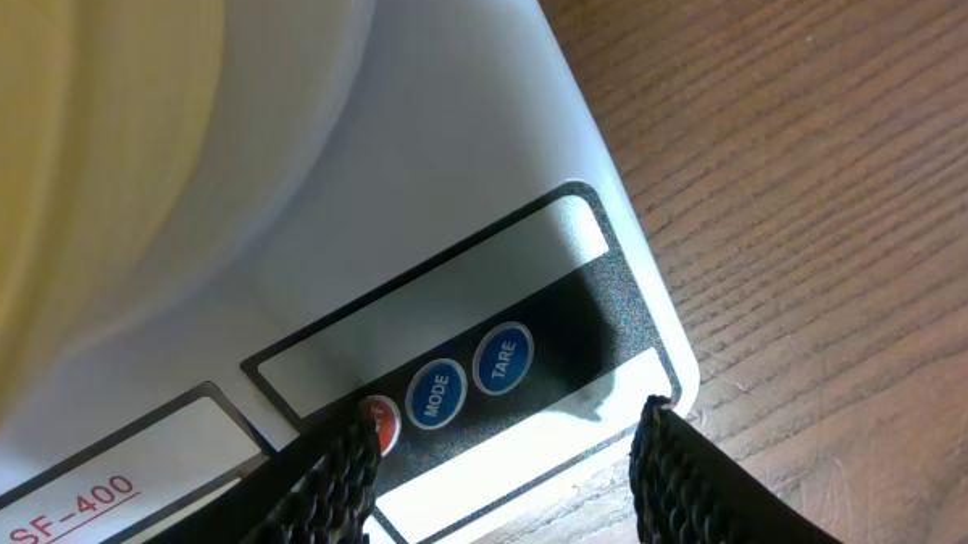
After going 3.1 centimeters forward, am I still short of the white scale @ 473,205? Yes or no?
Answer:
no
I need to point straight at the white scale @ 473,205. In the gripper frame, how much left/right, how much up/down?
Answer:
0.5 centimeters left, 4.0 centimeters up
